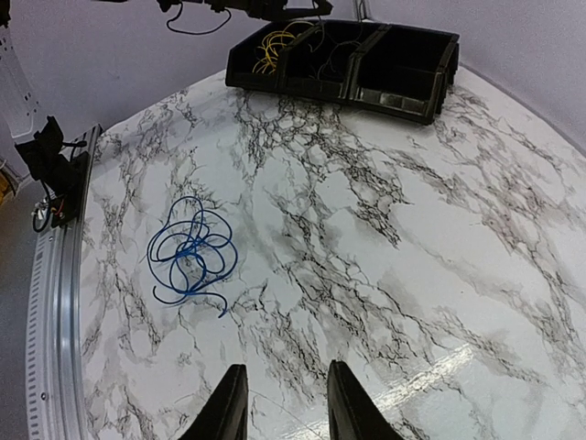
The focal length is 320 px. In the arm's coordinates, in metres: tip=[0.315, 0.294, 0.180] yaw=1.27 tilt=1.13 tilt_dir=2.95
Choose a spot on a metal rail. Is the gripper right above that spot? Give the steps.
Metal rail: at (56, 414)
Spot straight below the gripper: (332, 406)
Offset right in the picture ≈ -0.326 m
Offset up in the picture ≈ -0.043 m
Picture right, in the arm's axes = (cos(yaw), sin(yaw)) = (cos(1.27), sin(1.27)) = (0.296, 0.955)
Picture up, in the arm's axes = (-sin(yaw), cos(yaw)) = (-0.955, 0.296)
Move = offset right * picture right + offset up * picture up = -0.326 * (0.296, 0.955) + (-0.043) * (-0.955, 0.296) = (-0.055, -0.324) m
Goal = tip + move = (0.315, 0.294) + (-0.055, -0.324) = (0.260, -0.030) m
Length of the move = sqrt((-0.055)^2 + (-0.324)^2) = 0.329 m
Lined up (within 0.02 m)? 0.329 >= 0.02, so no
